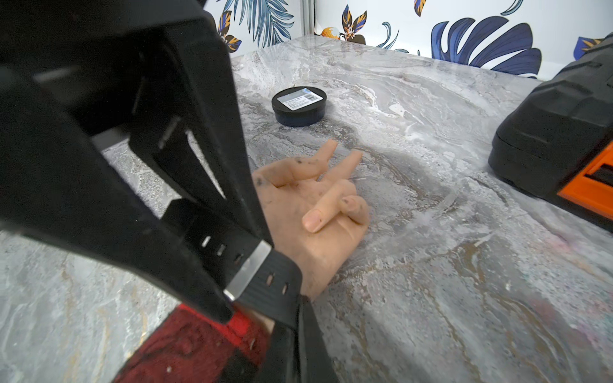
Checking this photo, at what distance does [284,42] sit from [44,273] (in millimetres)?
651

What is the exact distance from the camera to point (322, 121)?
30.7 cm

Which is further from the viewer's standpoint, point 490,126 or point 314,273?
point 490,126

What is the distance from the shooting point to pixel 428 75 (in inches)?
15.12

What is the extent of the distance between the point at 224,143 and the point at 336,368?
129 millimetres

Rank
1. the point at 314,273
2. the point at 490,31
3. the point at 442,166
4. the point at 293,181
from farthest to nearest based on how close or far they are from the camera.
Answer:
the point at 490,31 → the point at 442,166 → the point at 293,181 → the point at 314,273

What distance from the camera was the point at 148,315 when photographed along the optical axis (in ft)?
0.48

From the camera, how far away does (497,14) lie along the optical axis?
0.38 metres

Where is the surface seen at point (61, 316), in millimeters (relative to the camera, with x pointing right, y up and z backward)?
(-168, -86, -152)

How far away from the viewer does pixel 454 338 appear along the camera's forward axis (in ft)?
0.42

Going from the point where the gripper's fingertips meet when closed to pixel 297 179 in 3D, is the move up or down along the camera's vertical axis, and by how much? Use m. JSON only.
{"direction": "up", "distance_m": 0.056}

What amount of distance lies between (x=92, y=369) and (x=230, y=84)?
0.585 feet

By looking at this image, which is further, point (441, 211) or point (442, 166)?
point (442, 166)

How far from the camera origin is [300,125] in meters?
0.30

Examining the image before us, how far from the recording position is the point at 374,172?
228 mm

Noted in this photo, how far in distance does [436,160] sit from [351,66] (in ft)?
0.97

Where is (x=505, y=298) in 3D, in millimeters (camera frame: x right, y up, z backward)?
(137, -68, -141)

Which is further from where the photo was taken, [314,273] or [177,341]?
[314,273]

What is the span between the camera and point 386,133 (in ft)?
0.90

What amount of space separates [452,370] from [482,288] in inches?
2.24

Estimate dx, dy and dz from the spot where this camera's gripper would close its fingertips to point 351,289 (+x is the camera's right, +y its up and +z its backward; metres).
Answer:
(0.037, -0.016, -0.056)

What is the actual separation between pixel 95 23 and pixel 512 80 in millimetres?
511

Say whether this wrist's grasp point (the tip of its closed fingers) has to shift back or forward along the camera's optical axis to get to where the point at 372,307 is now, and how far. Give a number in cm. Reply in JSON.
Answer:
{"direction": "forward", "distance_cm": 4.7}

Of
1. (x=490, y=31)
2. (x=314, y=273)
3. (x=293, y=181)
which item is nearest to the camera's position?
(x=314, y=273)

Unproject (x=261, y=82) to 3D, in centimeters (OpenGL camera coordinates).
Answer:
(-7.1, 19.3, -42.4)

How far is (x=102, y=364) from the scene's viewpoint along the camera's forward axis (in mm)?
131

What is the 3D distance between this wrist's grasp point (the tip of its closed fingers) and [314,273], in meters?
0.02
